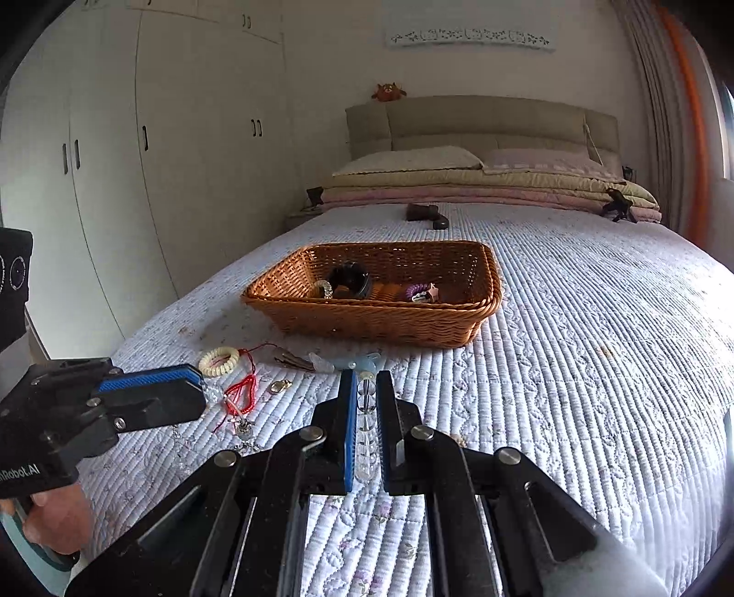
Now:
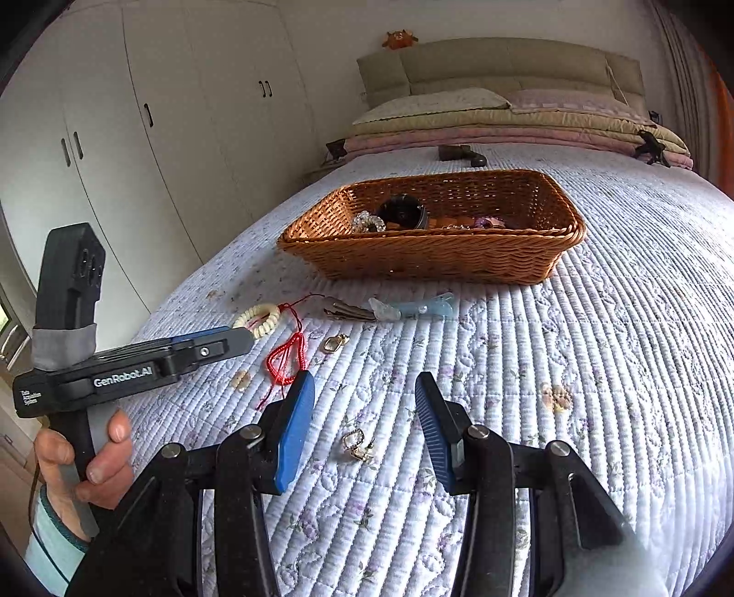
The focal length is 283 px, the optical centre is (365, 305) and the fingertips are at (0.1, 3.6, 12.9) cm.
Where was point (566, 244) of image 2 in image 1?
[478, 316]
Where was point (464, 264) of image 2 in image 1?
[392, 329]
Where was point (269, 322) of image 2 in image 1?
[229, 363]
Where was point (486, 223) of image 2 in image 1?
[424, 291]
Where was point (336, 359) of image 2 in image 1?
[279, 400]
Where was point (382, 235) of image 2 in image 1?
[325, 302]
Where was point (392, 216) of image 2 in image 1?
[341, 280]
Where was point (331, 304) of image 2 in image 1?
[281, 354]
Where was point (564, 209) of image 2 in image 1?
[488, 282]
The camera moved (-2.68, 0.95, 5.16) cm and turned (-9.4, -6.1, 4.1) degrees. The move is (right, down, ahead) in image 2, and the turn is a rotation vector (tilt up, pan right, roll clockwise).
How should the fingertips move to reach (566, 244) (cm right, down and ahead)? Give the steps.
Match in image 1: (478, 316)
Lens distortion: too large to triangulate
Depth by eye ≈ 15.9 cm
Right of the camera ≈ 14.2 cm
Down from the camera ≈ -4.3 cm
Offset = (right, down, depth) - fingertips = (14.2, -4.3, 15.9) - (0.1, 3.6, 12.9) = (14.1, -7.9, 3.0) cm
Would the fingertips close on that exact spot? no
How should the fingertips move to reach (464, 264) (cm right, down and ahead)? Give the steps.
Match in image 1: (392, 329)
Lens distortion: too large to triangulate
Depth by eye ≈ 22.7 cm
Right of the camera ≈ 8.4 cm
Down from the camera ≈ -3.5 cm
Offset = (right, down, depth) - fingertips = (8.4, -3.5, 22.7) - (0.1, 3.6, 12.9) = (8.3, -7.1, 9.8) cm
Would the fingertips close on that exact spot? no
